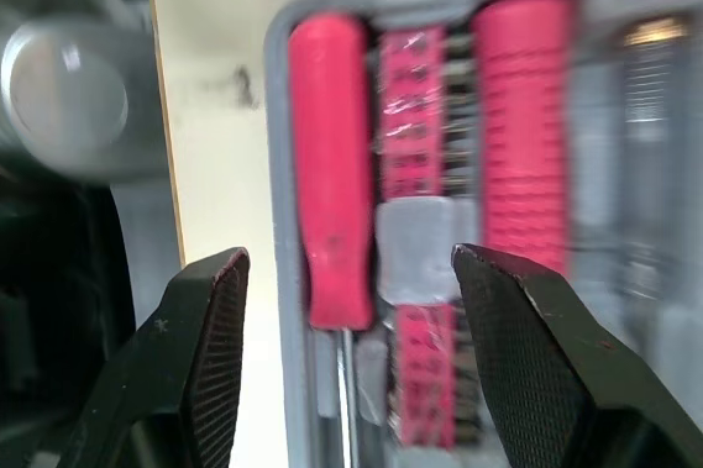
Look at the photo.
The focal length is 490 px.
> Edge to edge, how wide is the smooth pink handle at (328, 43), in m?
The span of the smooth pink handle at (328, 43) from edge to edge is 0.022 metres.
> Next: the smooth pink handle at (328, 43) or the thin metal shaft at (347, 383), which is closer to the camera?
Measured from the camera, the closer of the smooth pink handle at (328, 43) and the thin metal shaft at (347, 383) is the smooth pink handle.
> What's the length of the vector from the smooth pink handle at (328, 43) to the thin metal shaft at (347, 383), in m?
The 3D distance between the smooth pink handle at (328, 43) and the thin metal shaft at (347, 383) comes to 0.107 metres.
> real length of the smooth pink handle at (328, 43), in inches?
The longest measurement of the smooth pink handle at (328, 43) is around 3.6 inches.
